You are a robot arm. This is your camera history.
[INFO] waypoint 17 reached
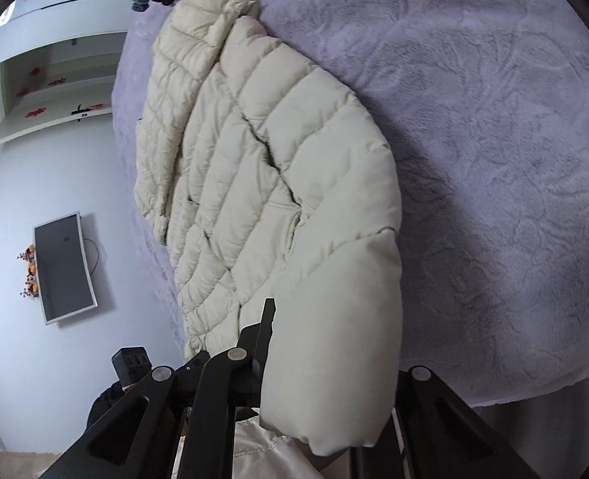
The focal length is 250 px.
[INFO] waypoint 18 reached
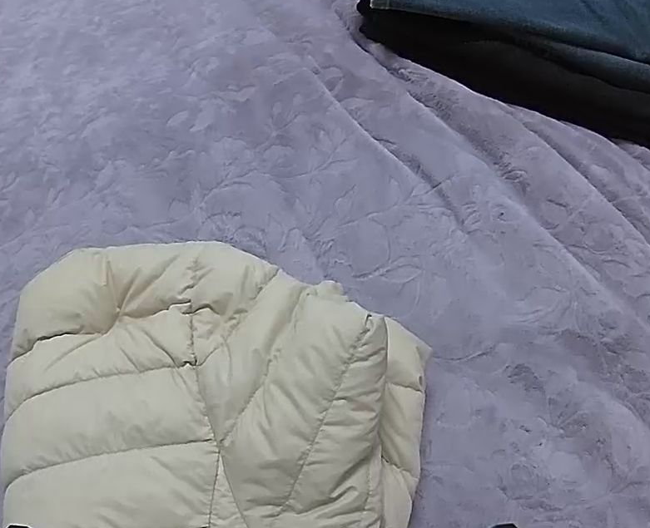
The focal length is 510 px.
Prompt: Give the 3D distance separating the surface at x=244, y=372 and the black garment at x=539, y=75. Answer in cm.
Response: 41.8 cm

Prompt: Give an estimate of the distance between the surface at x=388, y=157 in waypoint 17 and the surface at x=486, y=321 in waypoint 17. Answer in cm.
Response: 10.4 cm

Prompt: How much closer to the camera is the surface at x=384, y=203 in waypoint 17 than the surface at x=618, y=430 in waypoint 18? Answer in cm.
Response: 20.8 cm

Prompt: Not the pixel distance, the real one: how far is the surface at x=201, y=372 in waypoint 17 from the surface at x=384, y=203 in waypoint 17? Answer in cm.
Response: 9.0 cm

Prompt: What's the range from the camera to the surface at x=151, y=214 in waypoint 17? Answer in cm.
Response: 41.4 cm

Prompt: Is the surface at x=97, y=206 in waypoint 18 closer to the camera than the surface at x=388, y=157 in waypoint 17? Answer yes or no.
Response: No

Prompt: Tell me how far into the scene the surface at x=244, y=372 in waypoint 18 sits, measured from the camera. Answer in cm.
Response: 22.5 cm

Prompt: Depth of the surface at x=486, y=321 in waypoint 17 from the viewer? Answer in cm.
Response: 9.9 cm

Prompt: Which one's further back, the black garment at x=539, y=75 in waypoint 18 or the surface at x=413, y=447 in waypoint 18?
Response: The black garment at x=539, y=75 in waypoint 18

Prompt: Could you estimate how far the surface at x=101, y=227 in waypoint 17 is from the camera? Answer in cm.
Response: 128.6 cm

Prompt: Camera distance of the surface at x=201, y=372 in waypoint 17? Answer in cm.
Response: 7.6 cm

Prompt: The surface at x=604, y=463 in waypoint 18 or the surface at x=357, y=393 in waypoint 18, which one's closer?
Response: The surface at x=357, y=393 in waypoint 18

